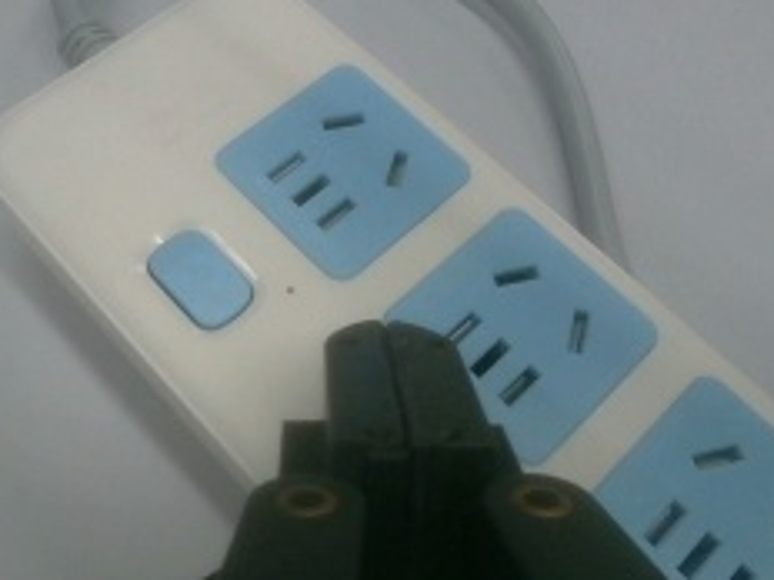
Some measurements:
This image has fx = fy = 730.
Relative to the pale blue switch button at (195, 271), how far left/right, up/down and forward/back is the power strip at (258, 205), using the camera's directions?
Right 1.0 cm; up 1.2 cm; forward 0.5 cm.
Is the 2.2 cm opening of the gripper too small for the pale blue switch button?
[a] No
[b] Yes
a
